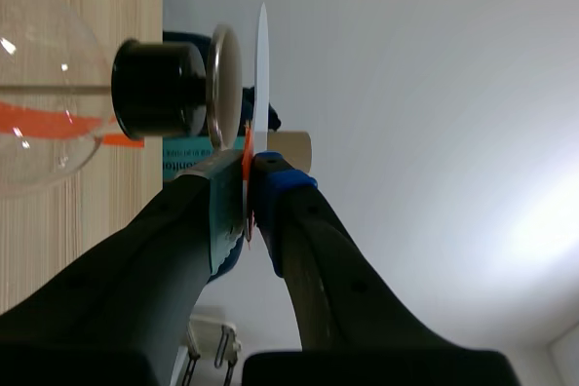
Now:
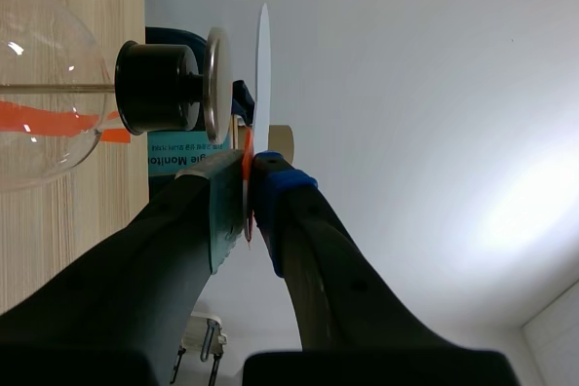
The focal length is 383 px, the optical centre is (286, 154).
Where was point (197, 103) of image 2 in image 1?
[203, 107]
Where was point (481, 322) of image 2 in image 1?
[503, 339]
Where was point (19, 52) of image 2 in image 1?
[13, 49]
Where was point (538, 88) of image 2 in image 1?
[568, 96]
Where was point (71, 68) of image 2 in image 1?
[64, 68]
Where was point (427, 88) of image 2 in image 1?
[450, 95]
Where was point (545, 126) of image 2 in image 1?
[575, 136]
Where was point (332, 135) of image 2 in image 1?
[351, 142]
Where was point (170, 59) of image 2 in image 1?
[171, 59]
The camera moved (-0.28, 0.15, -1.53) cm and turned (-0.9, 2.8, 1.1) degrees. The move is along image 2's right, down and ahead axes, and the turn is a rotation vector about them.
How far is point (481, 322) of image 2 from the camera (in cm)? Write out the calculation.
Match in image 1: (503, 339)
Lens distortion: small
With the camera's turn undone = (503, 339) rotated by (0.9, -2.8, -1.1) degrees = (481, 323)
Disparity in y = 323 - 322 = 1 px, too small to triangulate
Depth ≈ 216.8 cm
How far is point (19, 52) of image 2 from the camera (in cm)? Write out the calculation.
Match in image 1: (13, 49)
Lens distortion: small
With the camera's turn undone = (13, 49) rotated by (0.9, -2.8, -1.1) degrees = (-20, 44)
Disparity in x = -20 - 19 = -39 px
Pixels from centre = -20 - 286 = -306 px
Depth = (focal length × move right - pixels from centre × move ahead) / disparity = (383 × (-0.28) - (-306) × (-1.53)) / (-39) = (-107.24 - 468.18) / (-39) = -575.42 / (-39) = 14.8 cm
